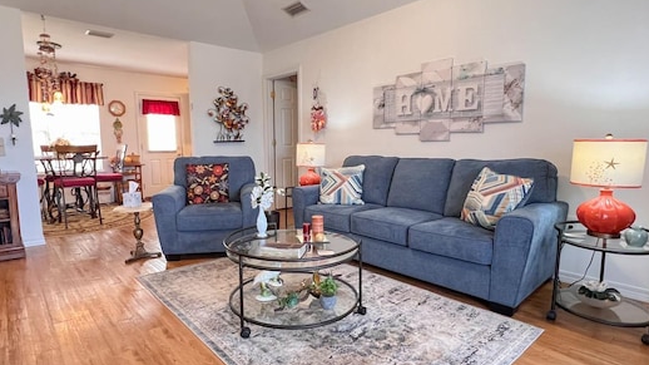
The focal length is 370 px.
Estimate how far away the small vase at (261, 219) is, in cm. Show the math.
Opposite edges: (261, 204), (260, 237)
Real size ~ 22.6 cm
Apparent size = sqrt((261 - 260)**2 + (237 - 204)**2) = 33 px
Depth = focal length * real size / apparent size = 370 * 22.6 / 33 = 253.4 cm
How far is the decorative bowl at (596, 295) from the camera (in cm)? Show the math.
Opposite edges: (576, 288), (621, 301)
Real size ~ 29.1 cm
Apparent size = sqrt((621 - 576)**2 + (301 - 288)**2) = 47 px
Depth = focal length * real size / apparent size = 370 * 29.1 / 47 = 229.1 cm
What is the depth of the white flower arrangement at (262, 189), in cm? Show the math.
Opposite edges: (264, 172), (255, 208)
Real size ~ 24.8 cm
Apparent size = sqrt((264 - 255)**2 + (208 - 172)**2) = 37 px
Depth = focal length * real size / apparent size = 370 * 24.8 / 37 = 248.0 cm
